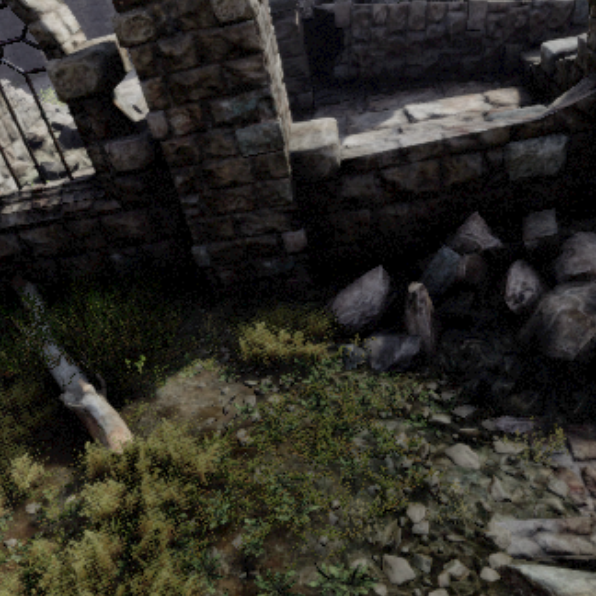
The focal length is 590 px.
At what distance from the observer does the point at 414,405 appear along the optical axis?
18.3 feet

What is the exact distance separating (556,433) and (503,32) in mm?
8045

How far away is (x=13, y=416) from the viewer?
576 centimetres

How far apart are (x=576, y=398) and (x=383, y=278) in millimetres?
2173

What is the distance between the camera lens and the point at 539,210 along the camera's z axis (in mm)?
6970

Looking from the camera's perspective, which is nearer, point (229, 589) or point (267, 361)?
point (229, 589)

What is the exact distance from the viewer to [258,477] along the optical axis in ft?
15.8

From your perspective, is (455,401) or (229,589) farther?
(455,401)

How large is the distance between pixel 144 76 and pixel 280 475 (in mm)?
4045

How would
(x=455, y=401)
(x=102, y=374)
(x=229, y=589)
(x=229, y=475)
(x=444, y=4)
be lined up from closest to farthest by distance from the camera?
(x=229, y=589) → (x=229, y=475) → (x=455, y=401) → (x=102, y=374) → (x=444, y=4)

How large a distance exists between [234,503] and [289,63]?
825cm

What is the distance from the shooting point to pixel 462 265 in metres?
6.27

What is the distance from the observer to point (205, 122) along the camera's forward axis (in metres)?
6.04

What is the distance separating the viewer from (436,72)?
1094 centimetres

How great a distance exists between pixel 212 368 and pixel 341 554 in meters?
2.47

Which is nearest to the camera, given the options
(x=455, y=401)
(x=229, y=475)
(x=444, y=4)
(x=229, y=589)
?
(x=229, y=589)

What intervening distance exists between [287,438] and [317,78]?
31.3 feet

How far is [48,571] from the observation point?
4.12 meters

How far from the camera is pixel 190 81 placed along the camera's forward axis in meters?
5.79

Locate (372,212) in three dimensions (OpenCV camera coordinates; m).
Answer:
(0.84, -1.02, 7.01)

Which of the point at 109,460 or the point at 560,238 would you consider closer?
the point at 109,460

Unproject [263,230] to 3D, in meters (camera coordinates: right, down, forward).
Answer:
(-0.42, -0.79, 6.81)

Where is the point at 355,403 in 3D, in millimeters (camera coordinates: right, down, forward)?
(509, 973, 5583)
